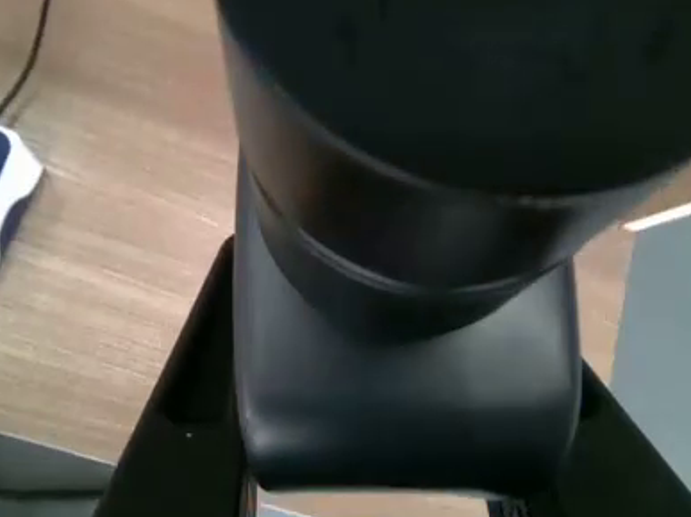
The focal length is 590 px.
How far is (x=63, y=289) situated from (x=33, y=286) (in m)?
0.022

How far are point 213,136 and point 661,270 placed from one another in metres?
1.454

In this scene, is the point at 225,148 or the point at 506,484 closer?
the point at 506,484

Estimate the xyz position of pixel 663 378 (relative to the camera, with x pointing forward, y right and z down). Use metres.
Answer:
(1.525, 0.805, 0.308)

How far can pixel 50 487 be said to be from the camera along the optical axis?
106.7cm

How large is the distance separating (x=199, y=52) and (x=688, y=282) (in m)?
1.535

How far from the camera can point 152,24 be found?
495 millimetres

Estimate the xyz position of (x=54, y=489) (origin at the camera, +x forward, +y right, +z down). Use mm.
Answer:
(1067, -562, 448)

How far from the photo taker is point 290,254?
6.1 cm

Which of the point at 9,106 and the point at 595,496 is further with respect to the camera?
the point at 9,106

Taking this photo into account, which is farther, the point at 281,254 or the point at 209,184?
the point at 209,184

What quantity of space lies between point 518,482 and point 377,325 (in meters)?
0.028

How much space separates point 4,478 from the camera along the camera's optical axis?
3.424ft

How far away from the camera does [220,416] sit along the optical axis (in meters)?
0.083

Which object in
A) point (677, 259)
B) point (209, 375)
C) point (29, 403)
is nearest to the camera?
point (209, 375)

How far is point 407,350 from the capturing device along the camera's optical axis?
0.069 m

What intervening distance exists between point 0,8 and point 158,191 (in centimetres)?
19.8

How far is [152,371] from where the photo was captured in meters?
0.444

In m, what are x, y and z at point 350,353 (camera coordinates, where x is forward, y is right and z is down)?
(0.069, 0.001, 0.011)

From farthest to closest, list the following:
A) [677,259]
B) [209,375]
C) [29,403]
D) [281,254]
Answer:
[677,259]
[29,403]
[209,375]
[281,254]

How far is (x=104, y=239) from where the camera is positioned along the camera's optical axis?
452 millimetres

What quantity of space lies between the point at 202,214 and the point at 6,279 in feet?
0.522

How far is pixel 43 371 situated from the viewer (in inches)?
16.52
